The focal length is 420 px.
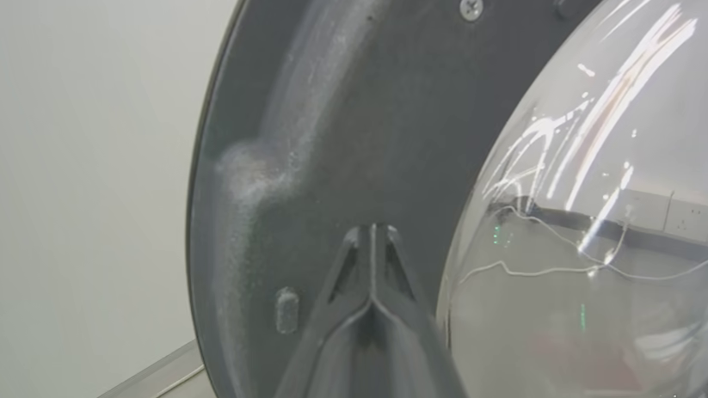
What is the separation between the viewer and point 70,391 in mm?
719

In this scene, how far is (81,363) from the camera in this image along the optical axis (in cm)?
71.4

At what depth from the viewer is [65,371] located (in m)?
0.706

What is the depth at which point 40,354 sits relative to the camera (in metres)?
0.680

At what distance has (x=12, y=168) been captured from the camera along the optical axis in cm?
58.8
